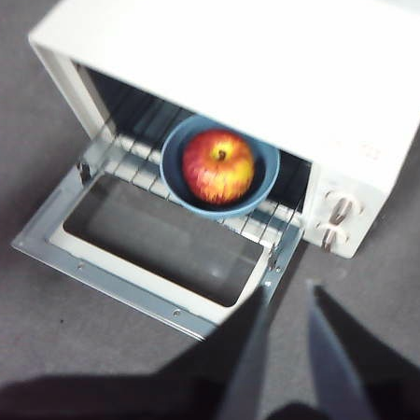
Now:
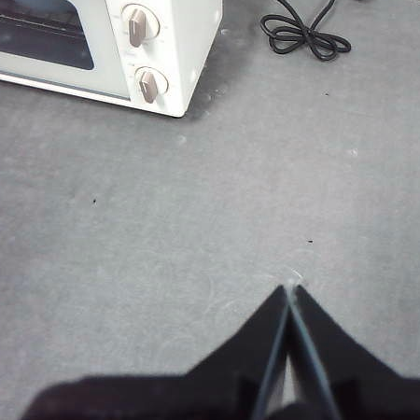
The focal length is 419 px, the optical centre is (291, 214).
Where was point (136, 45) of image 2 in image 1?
[335, 224]
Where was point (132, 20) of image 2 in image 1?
[337, 207]
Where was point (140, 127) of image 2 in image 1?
[304, 252]
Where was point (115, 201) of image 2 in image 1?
[272, 337]
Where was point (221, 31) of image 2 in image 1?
hidden
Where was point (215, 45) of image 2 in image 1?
hidden
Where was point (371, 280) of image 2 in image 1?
out of view
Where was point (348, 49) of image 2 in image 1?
out of view
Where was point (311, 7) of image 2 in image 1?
out of view
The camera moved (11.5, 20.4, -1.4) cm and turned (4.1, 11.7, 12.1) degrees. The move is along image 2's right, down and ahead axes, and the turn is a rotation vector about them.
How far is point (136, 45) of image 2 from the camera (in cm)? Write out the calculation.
Same point in image 1: (335, 224)
Lens distortion: small
With the camera's turn undone = (335, 224) rotated by (-4.1, -11.7, -12.1) degrees = (254, 254)
Parallax in y = 254 − 45 = 209 px
Pixels from centre = 254 − 214 = 40 px
Depth = (focal length × move down − pixels from centre × move ahead) ÷ parallax = (419 × 20.4 − 40 × (-1.4)) ÷ 209 = (8547.6 − (-56)) ÷ 209 = 8603.6 ÷ 209 = 41.2 cm
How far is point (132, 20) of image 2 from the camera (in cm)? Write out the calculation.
Same point in image 1: (337, 207)
Lens distortion: small
With the camera's turn undone = (337, 207) rotated by (-4.1, -11.7, -12.1) degrees = (252, 236)
Parallax in y = 236 − 20 = 216 px
Pixels from centre = 236 − 214 = 22 px
Depth = (focal length × move down − pixels from centre × move ahead) ÷ parallax = (419 × 20.4 − 22 × (-1.4)) ÷ 216 = (8547.6 − (-30.8)) ÷ 216 = 8578.4 ÷ 216 = 39.7 cm
